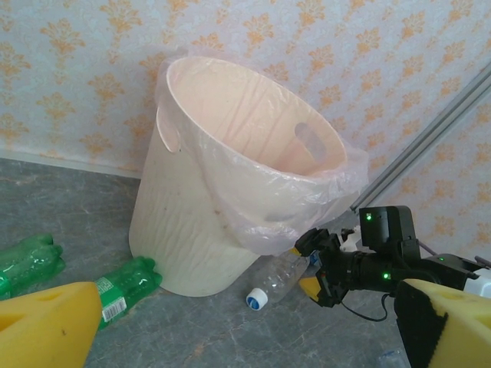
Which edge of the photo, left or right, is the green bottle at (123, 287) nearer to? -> left
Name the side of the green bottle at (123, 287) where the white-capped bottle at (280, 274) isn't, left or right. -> left
